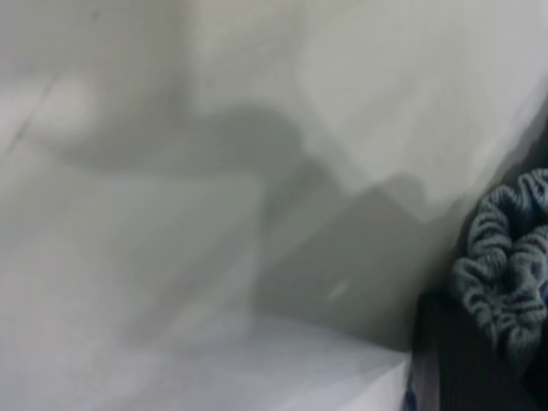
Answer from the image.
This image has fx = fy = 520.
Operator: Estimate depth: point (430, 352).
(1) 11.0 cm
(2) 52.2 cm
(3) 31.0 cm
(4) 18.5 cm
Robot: (1)
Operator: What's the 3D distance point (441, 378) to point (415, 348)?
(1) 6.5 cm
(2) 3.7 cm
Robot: (2)
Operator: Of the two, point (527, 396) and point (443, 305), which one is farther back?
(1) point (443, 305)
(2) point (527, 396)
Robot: (1)
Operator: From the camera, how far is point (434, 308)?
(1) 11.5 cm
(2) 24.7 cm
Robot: (1)
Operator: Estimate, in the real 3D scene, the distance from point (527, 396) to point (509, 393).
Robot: 0.3 cm
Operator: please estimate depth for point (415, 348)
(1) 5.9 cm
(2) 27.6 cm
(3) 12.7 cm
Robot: (3)
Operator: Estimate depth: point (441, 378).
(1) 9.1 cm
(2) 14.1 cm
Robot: (1)
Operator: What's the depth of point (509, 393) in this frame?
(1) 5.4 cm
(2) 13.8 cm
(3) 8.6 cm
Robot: (3)
